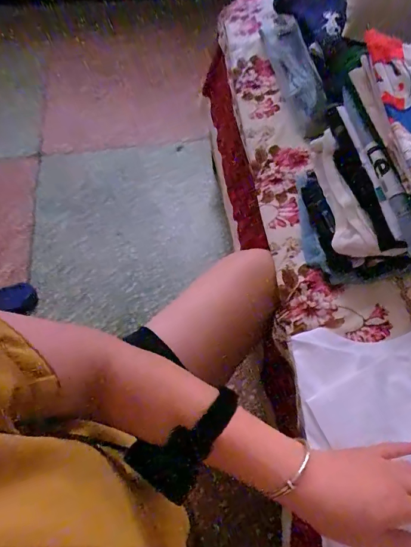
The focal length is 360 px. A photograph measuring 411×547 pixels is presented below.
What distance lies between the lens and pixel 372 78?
0.424 m

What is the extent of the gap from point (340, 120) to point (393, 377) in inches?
13.70

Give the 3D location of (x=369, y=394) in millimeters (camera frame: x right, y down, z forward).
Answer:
(195, 141, 380)

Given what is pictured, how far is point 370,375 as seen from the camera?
0.389 meters

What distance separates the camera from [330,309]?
1.503 feet

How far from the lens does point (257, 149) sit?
2.042ft

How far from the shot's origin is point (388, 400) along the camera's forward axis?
1.228ft

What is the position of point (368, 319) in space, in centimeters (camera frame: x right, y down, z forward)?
(22.3, 6.2, 44.5)

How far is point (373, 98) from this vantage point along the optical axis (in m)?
0.427

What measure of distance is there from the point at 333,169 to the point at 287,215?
9.3 centimetres

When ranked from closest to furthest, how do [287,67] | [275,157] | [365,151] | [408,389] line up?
[408,389], [365,151], [275,157], [287,67]

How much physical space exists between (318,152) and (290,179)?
70 millimetres

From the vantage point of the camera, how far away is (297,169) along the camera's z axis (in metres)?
0.585

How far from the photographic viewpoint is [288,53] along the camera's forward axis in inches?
26.76

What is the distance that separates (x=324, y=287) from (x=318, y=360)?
107 millimetres

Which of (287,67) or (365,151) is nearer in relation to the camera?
(365,151)

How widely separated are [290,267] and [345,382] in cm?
18.0

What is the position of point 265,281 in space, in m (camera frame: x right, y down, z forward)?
(0.095, 0.014, 0.511)

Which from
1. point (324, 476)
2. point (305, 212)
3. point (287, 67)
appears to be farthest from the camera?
point (287, 67)

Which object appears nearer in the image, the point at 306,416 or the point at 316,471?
the point at 316,471

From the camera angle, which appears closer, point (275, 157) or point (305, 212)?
point (305, 212)

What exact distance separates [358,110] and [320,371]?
34.0 centimetres

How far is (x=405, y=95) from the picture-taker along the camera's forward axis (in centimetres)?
41.6
